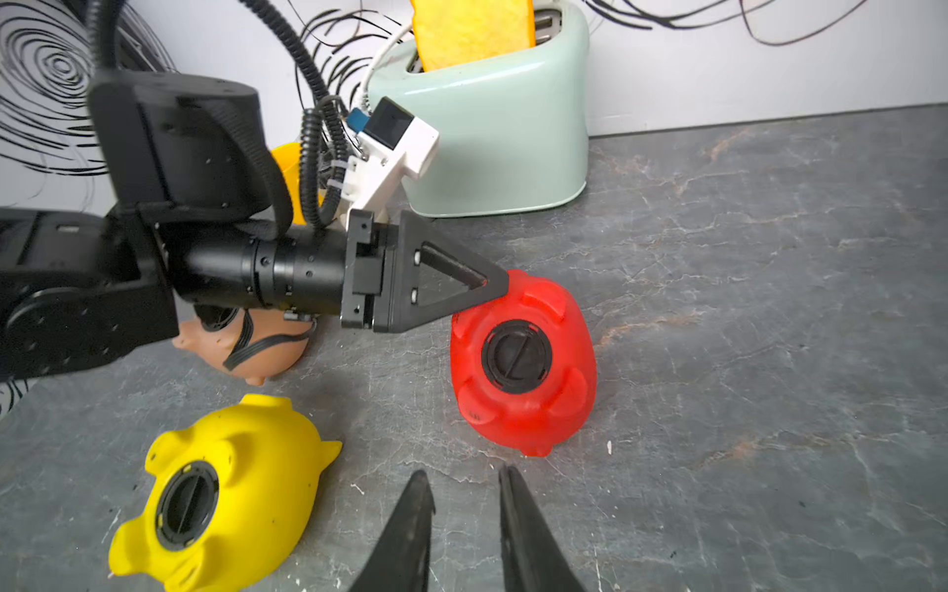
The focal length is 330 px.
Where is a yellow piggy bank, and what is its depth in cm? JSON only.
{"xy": [226, 492], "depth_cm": 20.5}
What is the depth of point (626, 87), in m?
0.44
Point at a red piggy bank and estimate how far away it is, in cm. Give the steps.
Pixel: (524, 359)
Opposite edges: (462, 415), (583, 320)
Apparent span = sqrt((583 - 462)^2 + (415 - 320)^2) = 154 px
Actual span ≈ 9.5 cm
Distance from the camera = focal length * actual span / apparent span = 330 * 9.5 / 154 = 20.4 cm
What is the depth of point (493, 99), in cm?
30.1
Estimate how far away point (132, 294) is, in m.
0.16
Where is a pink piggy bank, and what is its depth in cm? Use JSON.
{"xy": [257, 353], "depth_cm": 30.9}
